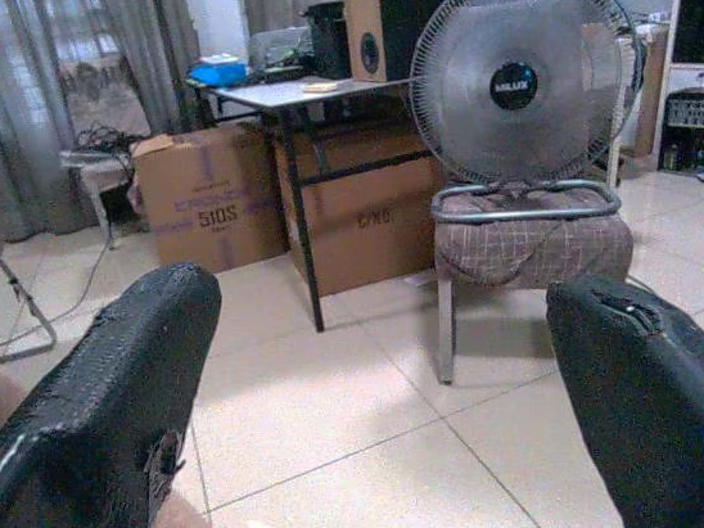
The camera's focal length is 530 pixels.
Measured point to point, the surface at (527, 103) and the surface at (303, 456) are 35.1in apart.
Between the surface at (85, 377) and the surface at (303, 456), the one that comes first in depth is the surface at (85, 377).
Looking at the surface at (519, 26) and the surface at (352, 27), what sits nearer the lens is the surface at (519, 26).
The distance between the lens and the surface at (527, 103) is 42.6in.
